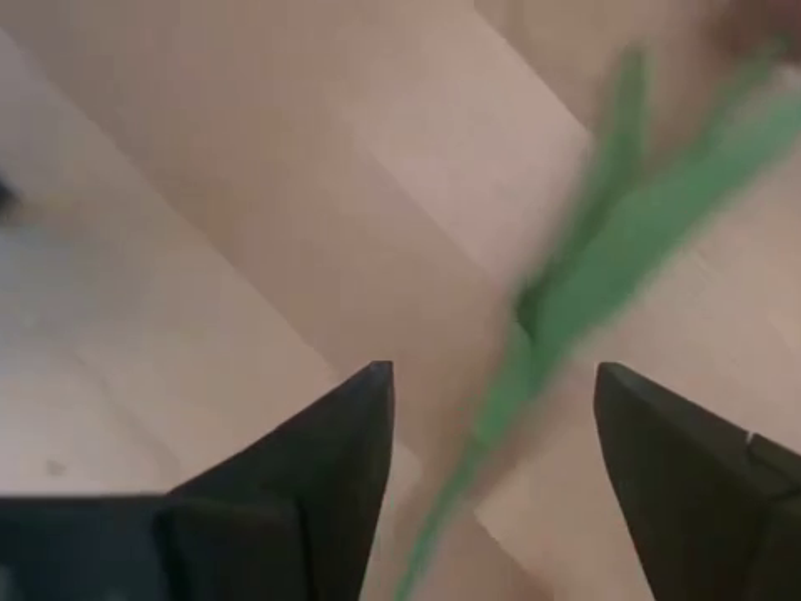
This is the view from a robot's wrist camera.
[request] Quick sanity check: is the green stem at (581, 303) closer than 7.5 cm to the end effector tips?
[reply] Yes.
